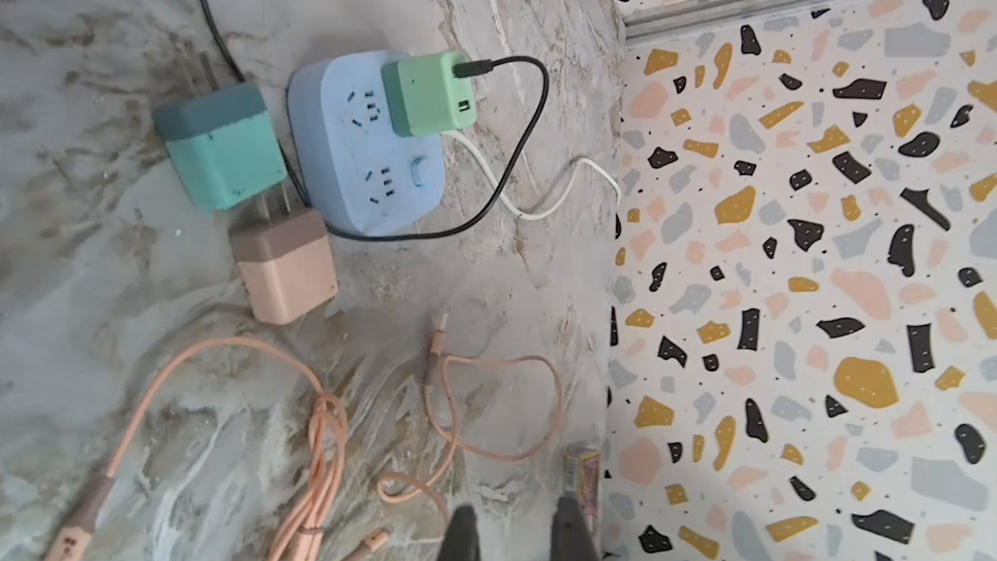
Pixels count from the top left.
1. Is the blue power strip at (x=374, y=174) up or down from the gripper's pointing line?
It's down in the gripper's frame.
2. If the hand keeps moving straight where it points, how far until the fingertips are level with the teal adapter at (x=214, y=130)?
It's 16.5 centimeters.
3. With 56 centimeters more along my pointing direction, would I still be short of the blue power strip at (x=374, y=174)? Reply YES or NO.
NO
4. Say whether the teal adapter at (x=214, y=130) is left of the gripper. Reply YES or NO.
YES
